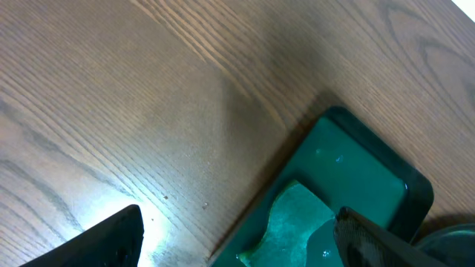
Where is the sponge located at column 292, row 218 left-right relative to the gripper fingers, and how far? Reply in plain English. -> Measured left/right from the fingertips, the sponge located at column 292, row 218 sits 0.063 meters to the right.
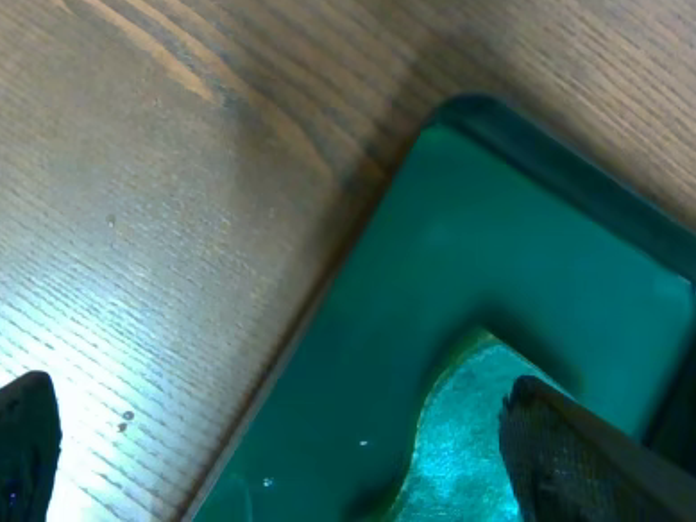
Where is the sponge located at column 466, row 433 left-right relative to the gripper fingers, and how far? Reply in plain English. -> Measured left/right from the fingertips, the sponge located at column 466, row 433 sits 0.079 meters to the right.
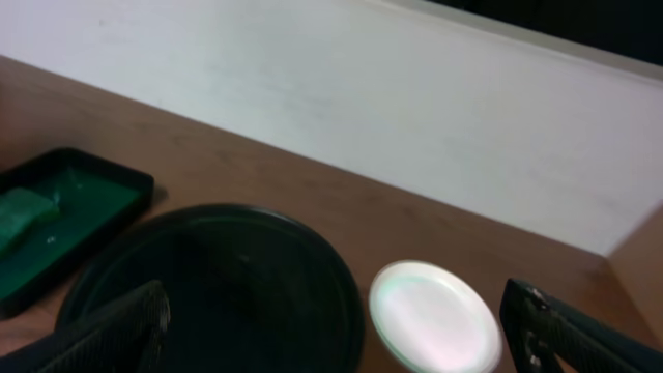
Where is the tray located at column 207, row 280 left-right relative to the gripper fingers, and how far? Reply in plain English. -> Measured left/right from the fingertips, the tray located at column 207, row 280 sits 0.170 meters to the left.
